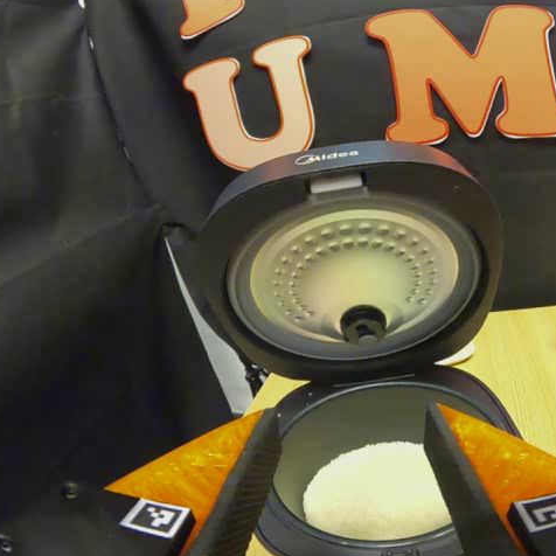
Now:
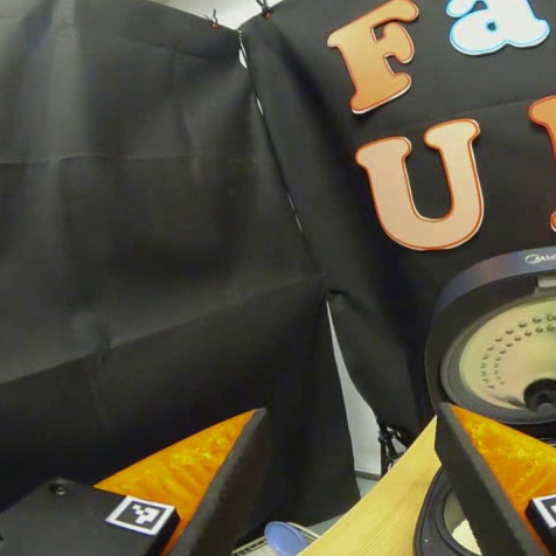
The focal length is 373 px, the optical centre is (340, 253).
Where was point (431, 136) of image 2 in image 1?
[260, 54]
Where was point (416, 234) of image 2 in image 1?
[245, 154]
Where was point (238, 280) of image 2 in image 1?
[64, 227]
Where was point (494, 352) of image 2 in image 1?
[287, 275]
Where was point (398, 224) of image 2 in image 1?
[227, 146]
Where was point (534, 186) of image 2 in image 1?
[368, 99]
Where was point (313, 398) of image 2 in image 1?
[165, 344]
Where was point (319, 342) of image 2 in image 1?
[161, 282]
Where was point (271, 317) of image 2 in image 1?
[103, 262]
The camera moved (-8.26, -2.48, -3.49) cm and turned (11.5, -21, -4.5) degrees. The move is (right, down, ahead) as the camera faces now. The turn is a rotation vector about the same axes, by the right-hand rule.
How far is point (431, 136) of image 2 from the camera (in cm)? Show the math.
In image 1: (260, 54)
Lens distortion: too large to triangulate
Depth: about 81.9 cm
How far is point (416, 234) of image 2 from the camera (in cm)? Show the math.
In image 1: (245, 154)
Lens distortion: too large to triangulate
Depth: about 90.4 cm
